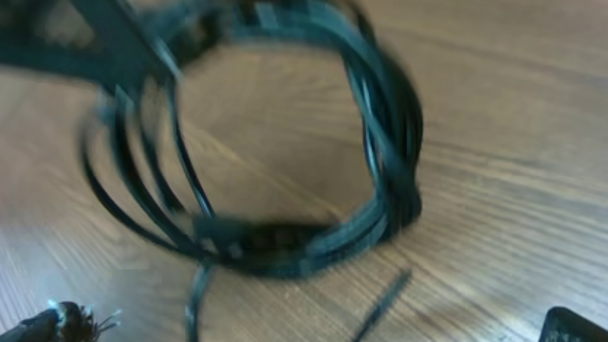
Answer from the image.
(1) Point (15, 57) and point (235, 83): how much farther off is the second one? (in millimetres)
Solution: 472
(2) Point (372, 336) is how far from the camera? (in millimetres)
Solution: 394
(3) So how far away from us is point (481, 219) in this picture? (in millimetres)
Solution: 393
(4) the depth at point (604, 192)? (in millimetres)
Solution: 357
